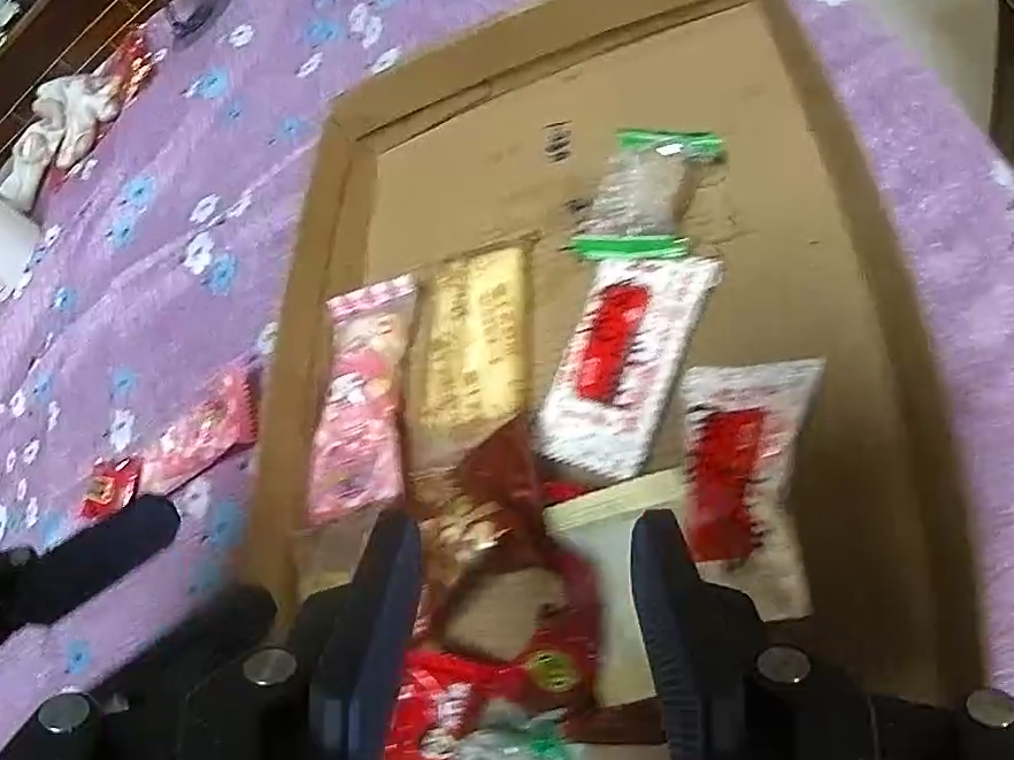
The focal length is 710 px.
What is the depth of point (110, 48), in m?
1.126
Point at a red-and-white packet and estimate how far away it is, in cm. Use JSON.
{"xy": [599, 420], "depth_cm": 20.4}
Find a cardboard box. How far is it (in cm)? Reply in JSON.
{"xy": [484, 139], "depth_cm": 30.2}
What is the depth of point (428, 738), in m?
0.183
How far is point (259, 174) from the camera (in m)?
0.394
